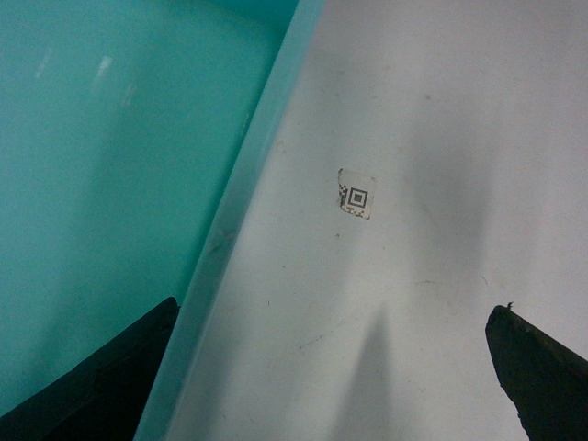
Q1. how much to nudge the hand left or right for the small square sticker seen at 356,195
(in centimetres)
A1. Right 1.4 centimetres

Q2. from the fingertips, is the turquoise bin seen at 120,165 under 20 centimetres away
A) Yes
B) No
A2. A) Yes

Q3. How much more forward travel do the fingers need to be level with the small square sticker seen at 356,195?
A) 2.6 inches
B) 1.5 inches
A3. A) 2.6 inches

